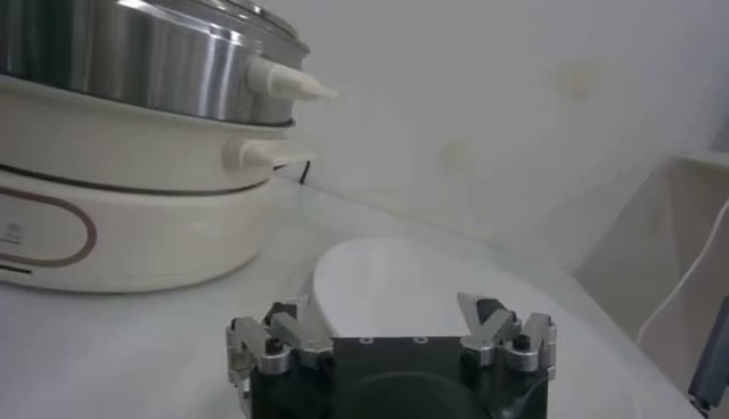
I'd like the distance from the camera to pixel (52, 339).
About 240 millimeters from the camera.
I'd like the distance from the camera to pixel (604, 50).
About 620 millimeters from the camera.
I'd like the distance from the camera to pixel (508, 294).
About 472 millimeters from the camera.
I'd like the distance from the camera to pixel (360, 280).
About 404 millimeters from the camera.
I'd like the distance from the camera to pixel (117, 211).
About 251 millimeters from the camera.
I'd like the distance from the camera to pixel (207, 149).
About 272 millimeters from the camera.
